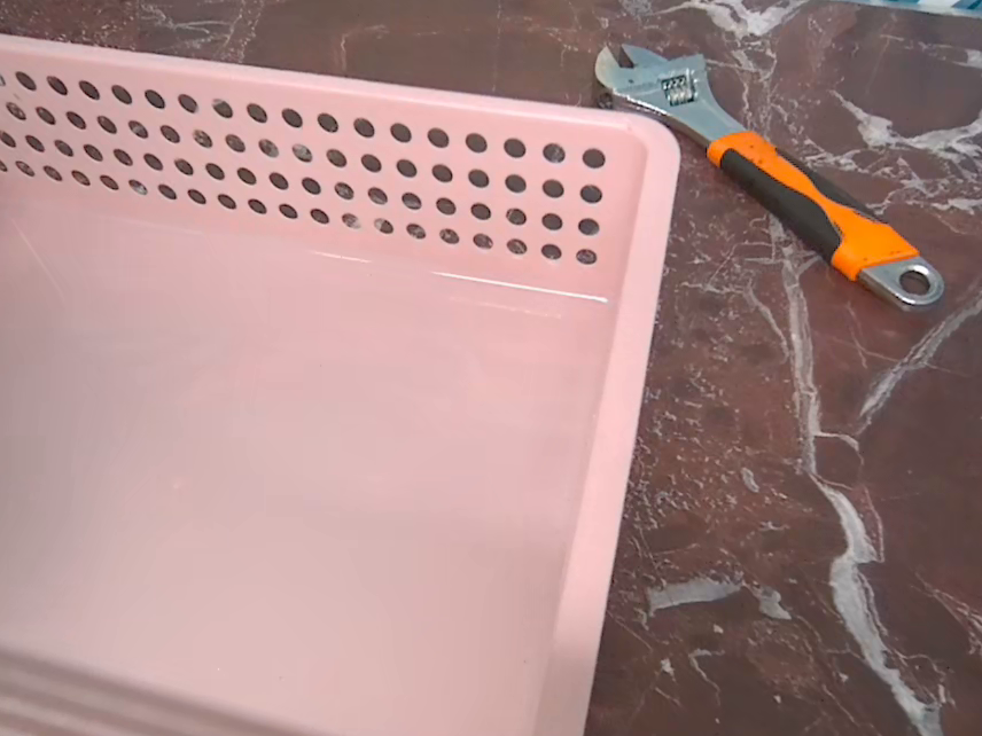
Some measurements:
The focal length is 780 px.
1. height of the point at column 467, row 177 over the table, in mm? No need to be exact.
54 mm.
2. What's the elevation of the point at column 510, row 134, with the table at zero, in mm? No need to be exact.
75 mm.
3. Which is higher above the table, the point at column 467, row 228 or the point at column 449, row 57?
The point at column 467, row 228.
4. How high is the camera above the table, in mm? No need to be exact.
266 mm.
